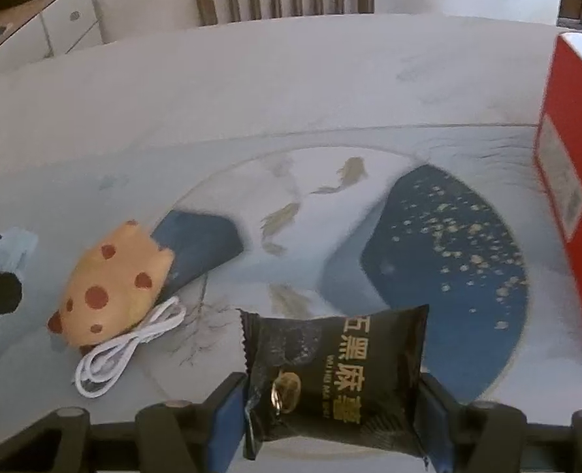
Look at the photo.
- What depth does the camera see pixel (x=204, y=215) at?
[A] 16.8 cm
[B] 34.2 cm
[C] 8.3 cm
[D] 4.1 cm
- B
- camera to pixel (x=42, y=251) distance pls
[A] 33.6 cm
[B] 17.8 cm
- A
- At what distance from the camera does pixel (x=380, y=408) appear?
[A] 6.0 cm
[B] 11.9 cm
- B
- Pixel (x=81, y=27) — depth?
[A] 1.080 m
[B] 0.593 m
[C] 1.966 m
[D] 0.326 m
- A
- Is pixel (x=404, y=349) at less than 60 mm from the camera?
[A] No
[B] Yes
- A
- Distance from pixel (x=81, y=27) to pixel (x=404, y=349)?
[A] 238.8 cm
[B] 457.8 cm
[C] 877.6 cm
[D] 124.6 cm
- D
